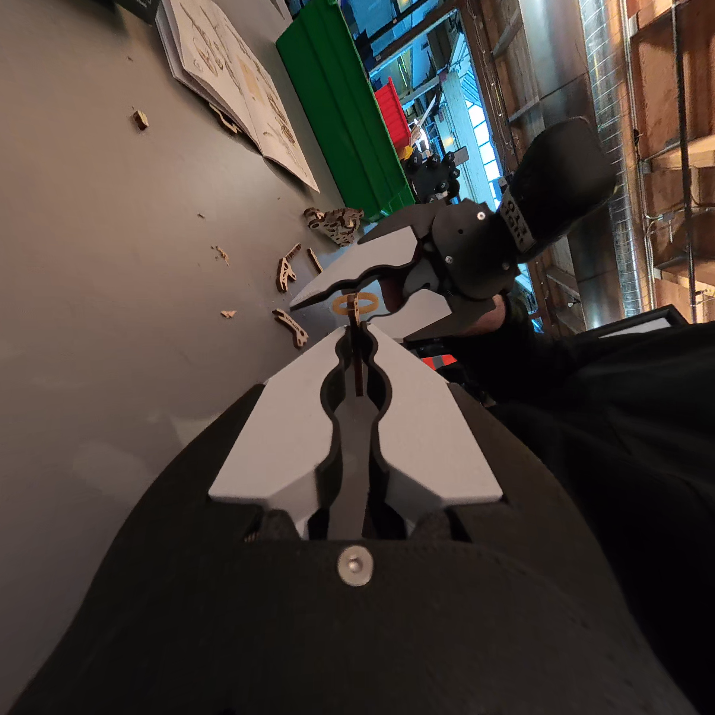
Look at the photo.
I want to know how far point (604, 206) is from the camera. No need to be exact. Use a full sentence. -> The z-distance from the camera to point (604, 206) is 365cm.
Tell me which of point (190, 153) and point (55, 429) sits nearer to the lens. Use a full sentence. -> For point (190, 153) versus point (55, 429), closer to the camera is point (55, 429).
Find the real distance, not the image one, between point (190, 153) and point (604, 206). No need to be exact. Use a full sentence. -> The estimated distance from point (604, 206) to point (190, 153) is 496cm.
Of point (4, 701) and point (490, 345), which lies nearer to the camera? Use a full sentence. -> Between point (4, 701) and point (490, 345), the one that comes first in depth is point (4, 701).
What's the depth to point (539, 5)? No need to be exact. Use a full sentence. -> The distance from the camera to point (539, 5) is 303cm.
